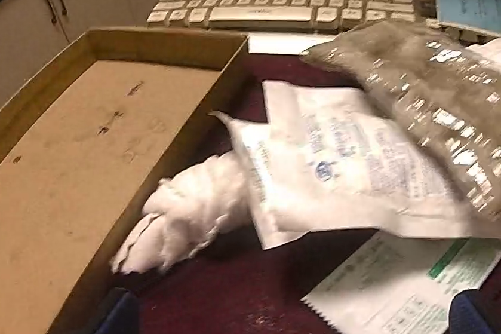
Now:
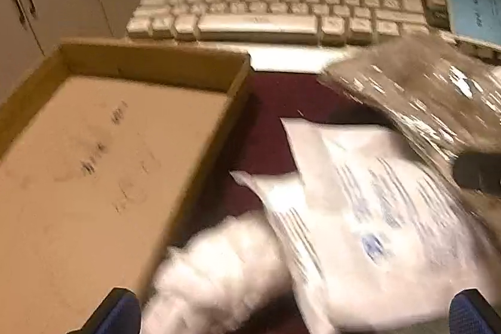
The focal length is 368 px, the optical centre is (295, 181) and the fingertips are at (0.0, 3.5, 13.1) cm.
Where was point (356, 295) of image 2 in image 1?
[300, 205]
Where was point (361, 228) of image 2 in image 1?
[315, 158]
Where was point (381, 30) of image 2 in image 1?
[370, 18]
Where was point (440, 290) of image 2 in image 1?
[383, 211]
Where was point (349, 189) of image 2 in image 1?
[311, 130]
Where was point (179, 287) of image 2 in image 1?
[161, 206]
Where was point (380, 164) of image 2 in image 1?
[345, 115]
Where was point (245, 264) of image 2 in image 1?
[218, 186]
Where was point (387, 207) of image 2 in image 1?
[343, 144]
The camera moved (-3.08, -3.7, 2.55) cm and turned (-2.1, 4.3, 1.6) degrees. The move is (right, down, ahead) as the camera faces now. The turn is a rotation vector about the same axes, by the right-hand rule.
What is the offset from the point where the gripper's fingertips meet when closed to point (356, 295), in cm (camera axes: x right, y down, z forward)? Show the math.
Match in image 1: (300, 205)
Lens distortion: small
With the camera's turn undone = (300, 205) rotated by (2.1, -4.3, -1.6) degrees = (273, 192)
Disparity in y = 192 - 295 = -103 px
Pixels from centre = 192 - 181 = 11 px
Depth = (focal length · move down - pixels from centre · move ahead) / disparity = (368 · (-3.7) - 11 · 2.55) / (-103) = (-1361.6 - 28.05) / (-103) = -1389.65 / (-103) = 13.5 cm
Right of the camera ≈ 2.3 cm
Down from the camera ≈ 4.4 cm
From the fingertips = (right, down, depth) - fingertips = (2.3, 4.4, 13.5) - (0.0, 3.5, 13.1) = (2.3, 0.9, 0.4) cm
If I closed now, would that point be between the fingertips? maybe
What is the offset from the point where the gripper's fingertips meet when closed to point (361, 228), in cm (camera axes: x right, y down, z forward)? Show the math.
Match in image 1: (315, 158)
Lens distortion: small
With the camera's turn undone = (315, 158) rotated by (2.1, -4.3, -1.6) degrees = (287, 144)
Disparity in y = 144 - 228 = -84 px
Pixels from centre = 144 - 181 = -37 px
Depth = (focal length · move down - pixels from centre · move ahead) / disparity = (368 · (-3.7) - (-37) · 2.55) / (-84) = (-1361.6 - (-94.35)) / (-84) = -1267.25 / (-84) = 15.1 cm
Right of the camera = (x - centre x) · depth / focal length = (361 - 295) · 15.1 / 368 = 2.7 cm
Down from the camera = (y - centre y) · depth / focal length = (228 - 181) · 15.1 / 368 = 1.9 cm
From the fingertips = (right, down, depth) - fingertips = (2.7, 1.9, 15.1) - (0.0, 3.5, 13.1) = (2.7, -1.6, 2.0) cm
If I closed now, would that point be between the fingertips? no
